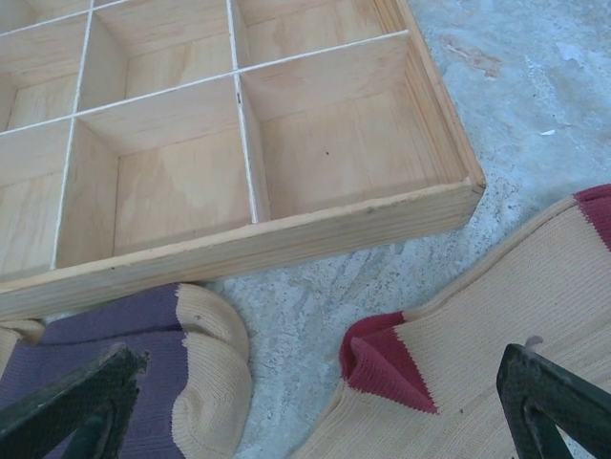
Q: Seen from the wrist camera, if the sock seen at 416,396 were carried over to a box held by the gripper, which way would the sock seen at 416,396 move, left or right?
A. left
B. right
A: A.
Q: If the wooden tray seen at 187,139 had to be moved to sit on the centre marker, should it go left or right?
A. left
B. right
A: B.
